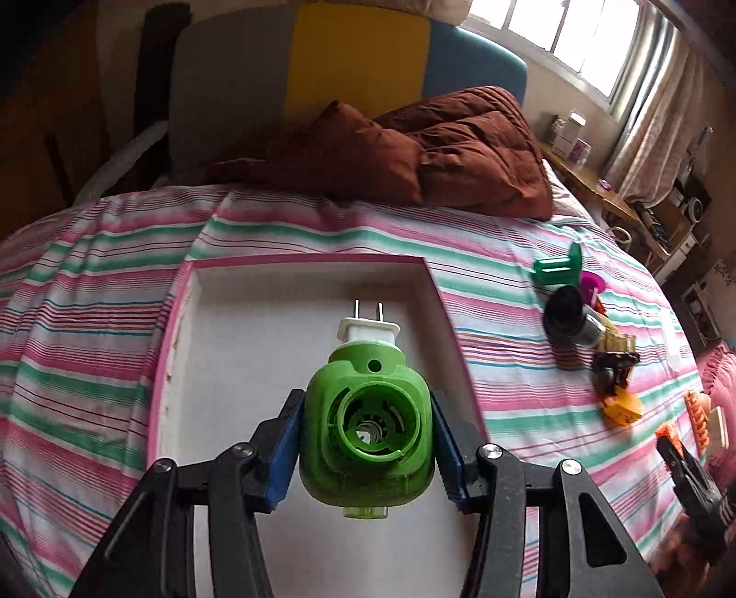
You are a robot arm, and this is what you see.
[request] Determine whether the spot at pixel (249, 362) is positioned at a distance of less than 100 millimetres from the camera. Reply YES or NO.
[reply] NO
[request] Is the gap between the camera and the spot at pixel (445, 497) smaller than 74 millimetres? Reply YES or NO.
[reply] NO
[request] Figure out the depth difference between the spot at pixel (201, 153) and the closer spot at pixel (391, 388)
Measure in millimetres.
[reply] 557
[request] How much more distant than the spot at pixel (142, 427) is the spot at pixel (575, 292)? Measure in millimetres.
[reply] 95
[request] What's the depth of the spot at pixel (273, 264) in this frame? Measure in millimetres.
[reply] 201
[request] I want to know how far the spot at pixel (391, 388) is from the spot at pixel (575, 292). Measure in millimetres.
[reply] 253
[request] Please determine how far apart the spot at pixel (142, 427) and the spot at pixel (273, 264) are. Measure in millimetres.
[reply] 151
